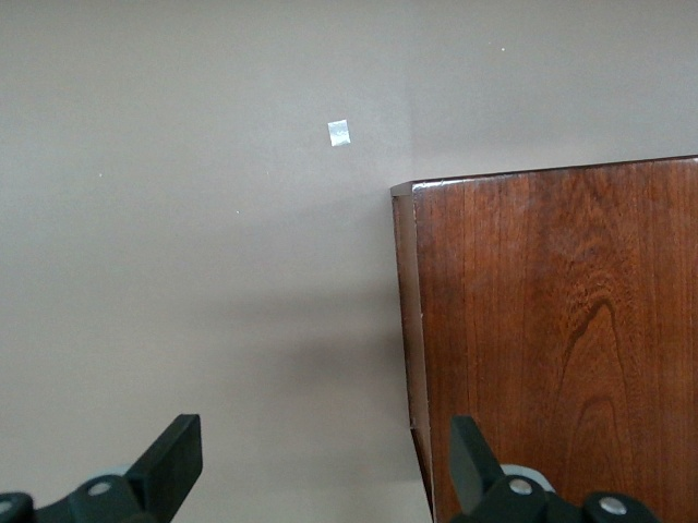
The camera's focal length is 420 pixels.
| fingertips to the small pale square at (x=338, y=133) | 44 cm |
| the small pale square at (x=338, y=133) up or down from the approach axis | up |
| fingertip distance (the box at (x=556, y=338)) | 27 cm |
